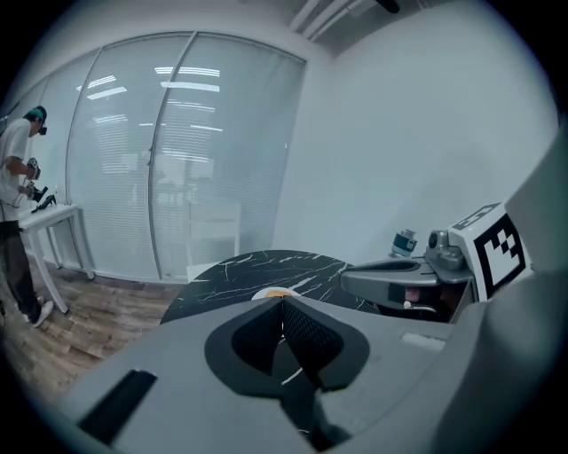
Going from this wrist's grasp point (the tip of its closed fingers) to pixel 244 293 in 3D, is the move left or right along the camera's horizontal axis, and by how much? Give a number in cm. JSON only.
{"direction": "left", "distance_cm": 11.7}

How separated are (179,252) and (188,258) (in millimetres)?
402

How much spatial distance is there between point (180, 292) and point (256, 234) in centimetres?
98.1

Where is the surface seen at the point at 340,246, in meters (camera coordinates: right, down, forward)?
(0.367, 0.119, 0.824)

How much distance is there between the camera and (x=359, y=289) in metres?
0.098

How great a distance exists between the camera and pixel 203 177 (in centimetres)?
91.6

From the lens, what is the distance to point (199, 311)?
25.0cm

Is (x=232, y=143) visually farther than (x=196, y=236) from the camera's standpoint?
Yes

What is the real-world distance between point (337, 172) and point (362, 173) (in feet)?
0.553

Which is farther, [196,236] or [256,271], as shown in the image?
[196,236]

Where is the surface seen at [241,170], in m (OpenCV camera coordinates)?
(-0.336, -0.461, 1.009)

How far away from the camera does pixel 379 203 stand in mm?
623

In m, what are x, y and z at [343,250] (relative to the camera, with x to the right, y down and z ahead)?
(0.376, 0.145, 0.802)

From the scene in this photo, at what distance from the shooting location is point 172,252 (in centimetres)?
99.1

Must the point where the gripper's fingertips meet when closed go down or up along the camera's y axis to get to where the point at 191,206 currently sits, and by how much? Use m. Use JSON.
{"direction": "up", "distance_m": 0.182}

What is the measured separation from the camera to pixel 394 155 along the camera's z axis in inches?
20.88

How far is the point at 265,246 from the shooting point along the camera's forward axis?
1.340 meters

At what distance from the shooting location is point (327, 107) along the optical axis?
32.83 inches

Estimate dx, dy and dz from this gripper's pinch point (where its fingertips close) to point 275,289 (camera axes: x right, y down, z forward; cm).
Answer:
(-3.1, 12.6, 25.7)

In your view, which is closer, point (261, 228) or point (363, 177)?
point (363, 177)

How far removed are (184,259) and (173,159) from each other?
86.2cm

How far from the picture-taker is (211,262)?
37.22 inches

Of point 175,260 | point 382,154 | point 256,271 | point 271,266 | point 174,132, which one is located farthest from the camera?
point 175,260

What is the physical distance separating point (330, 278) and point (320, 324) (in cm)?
46.7

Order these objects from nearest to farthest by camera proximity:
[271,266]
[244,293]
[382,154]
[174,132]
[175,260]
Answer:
[244,293] < [271,266] < [382,154] < [174,132] < [175,260]

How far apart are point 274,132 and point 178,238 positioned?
1221mm

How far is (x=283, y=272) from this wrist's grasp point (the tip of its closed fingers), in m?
0.381
